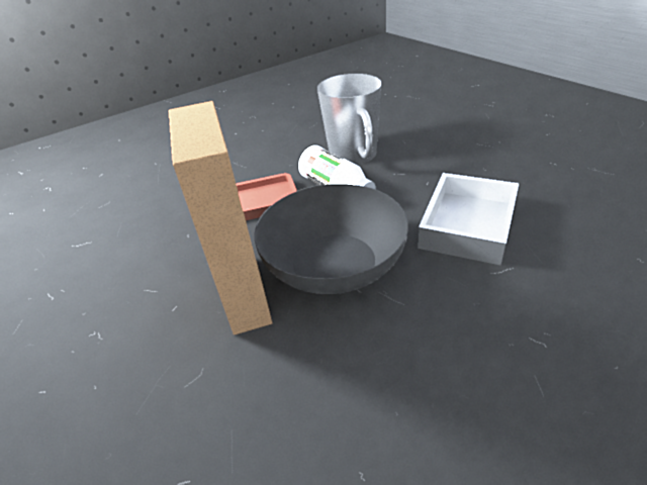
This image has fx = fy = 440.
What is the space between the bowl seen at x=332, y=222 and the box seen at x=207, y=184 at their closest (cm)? 0.4 centimeters
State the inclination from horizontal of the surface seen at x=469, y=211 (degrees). 0°
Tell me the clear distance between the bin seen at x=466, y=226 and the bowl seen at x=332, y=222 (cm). 2.2 centimeters
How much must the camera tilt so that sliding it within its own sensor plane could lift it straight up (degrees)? 40°
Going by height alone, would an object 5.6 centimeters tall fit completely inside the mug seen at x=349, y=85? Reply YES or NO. YES
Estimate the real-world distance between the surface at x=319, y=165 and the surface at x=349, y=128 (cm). 8.1 centimeters
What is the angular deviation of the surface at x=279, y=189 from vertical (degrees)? 90°
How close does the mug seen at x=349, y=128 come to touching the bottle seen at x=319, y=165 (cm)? 2.4 centimeters
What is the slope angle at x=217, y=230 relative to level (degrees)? 90°
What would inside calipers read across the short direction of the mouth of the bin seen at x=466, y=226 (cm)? 8.5 centimeters
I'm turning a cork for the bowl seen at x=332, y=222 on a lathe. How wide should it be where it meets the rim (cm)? 17.0 centimeters
